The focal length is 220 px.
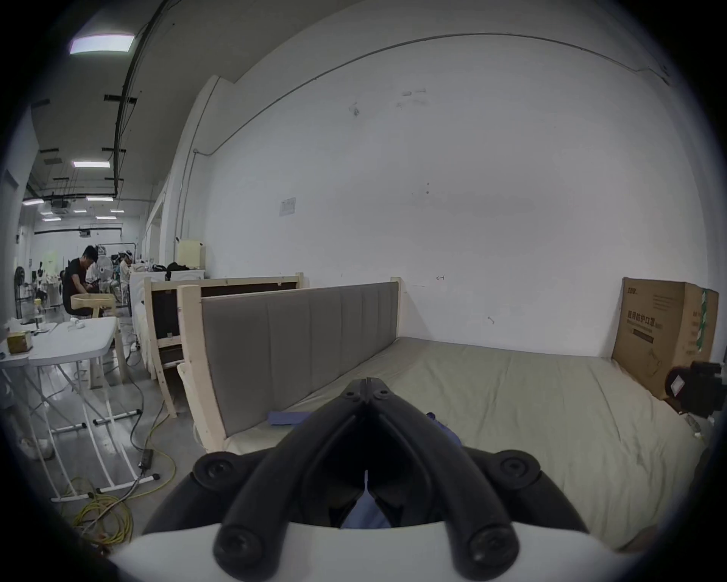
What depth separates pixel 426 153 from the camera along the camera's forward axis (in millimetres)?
1222

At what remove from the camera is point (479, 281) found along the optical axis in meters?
1.145

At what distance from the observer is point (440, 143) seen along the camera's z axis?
1.164m

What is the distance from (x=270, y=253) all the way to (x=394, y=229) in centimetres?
129.3

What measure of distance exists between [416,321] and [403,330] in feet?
0.346

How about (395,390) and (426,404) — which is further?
(395,390)

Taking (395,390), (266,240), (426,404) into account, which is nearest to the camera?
(426,404)

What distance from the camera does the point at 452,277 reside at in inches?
48.21

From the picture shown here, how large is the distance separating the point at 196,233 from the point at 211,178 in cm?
107.7

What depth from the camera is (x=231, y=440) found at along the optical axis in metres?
0.384

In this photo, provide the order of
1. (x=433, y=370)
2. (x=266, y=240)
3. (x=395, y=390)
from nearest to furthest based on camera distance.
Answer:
(x=395, y=390)
(x=433, y=370)
(x=266, y=240)

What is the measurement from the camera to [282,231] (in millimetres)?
1908

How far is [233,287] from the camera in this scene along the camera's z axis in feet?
3.985

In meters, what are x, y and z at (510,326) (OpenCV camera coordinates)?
(0.859, 0.201, 1.061)

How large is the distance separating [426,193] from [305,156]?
1243 millimetres

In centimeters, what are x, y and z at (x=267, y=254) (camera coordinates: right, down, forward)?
(-98.4, -38.7, 204.0)

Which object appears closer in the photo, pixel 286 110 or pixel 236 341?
pixel 236 341

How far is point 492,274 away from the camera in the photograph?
1.106 metres

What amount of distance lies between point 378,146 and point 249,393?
5.526 ft

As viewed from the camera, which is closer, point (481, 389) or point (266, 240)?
point (481, 389)

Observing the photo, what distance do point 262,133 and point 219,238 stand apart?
61.97 inches

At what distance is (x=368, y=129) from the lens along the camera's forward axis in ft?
4.627

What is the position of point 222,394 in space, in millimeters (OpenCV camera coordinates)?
(-328, 236, 392)
